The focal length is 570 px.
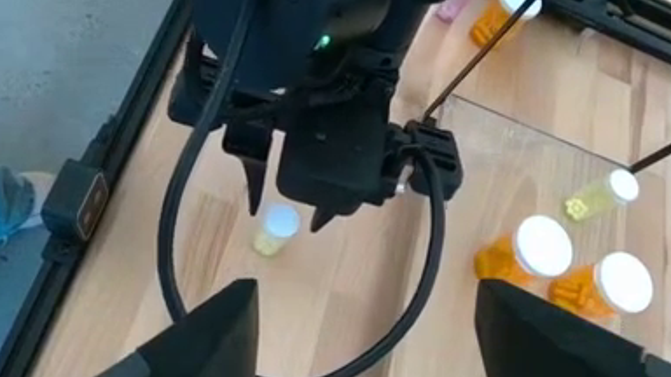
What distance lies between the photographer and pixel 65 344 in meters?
0.392

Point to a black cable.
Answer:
(428, 280)

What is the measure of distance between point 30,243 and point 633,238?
109.9 centimetres

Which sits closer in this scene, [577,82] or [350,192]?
[350,192]

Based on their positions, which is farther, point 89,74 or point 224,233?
point 89,74

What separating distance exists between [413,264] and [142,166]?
0.235 m

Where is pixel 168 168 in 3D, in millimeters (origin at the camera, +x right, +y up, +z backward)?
(-140, 17, -467)

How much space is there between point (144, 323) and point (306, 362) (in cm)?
12.8

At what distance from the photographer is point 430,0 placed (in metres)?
0.255

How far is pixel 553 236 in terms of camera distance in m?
0.419

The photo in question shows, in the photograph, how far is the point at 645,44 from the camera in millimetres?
697

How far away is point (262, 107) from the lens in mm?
321

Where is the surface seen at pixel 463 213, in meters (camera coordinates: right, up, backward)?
(0.108, -0.022, -0.485)

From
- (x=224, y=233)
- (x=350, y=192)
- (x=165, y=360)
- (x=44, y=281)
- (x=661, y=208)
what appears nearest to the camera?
(x=165, y=360)

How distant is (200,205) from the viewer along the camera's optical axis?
1.518ft

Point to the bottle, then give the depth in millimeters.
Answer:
[276, 224], 411 millimeters

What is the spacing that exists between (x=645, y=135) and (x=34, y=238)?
111.7 centimetres

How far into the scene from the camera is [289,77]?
25.3 centimetres

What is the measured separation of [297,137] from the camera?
0.943 feet
